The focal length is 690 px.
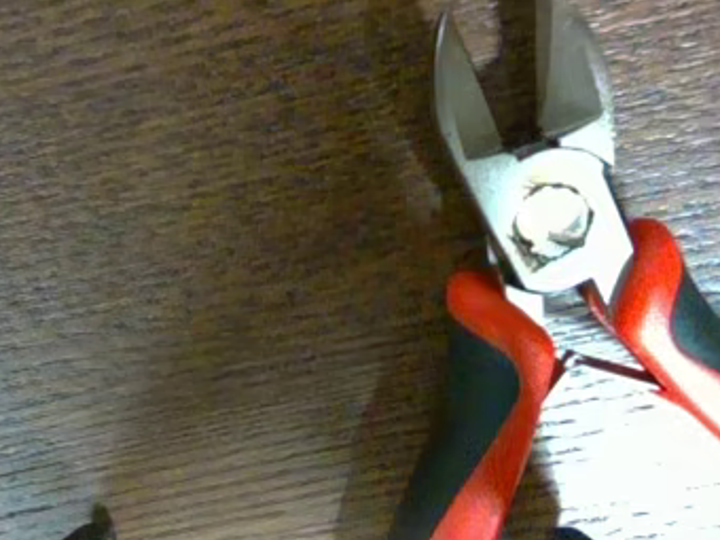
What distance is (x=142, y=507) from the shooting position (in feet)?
0.302

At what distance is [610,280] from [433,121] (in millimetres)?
26

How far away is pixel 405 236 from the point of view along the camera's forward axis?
0.082m

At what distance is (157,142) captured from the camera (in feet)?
0.253

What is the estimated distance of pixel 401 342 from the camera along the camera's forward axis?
86 mm

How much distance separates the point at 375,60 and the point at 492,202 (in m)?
0.020

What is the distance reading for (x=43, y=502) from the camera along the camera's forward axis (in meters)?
0.091

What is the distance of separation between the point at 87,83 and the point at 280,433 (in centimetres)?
4.9

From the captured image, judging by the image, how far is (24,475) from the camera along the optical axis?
0.292 feet

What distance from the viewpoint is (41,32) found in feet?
0.240

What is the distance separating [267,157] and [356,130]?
0.010 m

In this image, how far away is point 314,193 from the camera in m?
0.080

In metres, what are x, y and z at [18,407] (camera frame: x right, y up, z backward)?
(-0.044, -0.018, -0.086)

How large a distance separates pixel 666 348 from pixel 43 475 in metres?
0.079

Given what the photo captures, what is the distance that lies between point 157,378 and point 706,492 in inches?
3.03

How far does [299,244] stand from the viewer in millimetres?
81

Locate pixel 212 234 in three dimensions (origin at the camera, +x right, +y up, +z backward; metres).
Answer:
(-0.017, 0.004, -0.080)

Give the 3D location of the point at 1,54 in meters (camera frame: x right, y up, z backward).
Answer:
(-0.039, 0.023, -0.073)
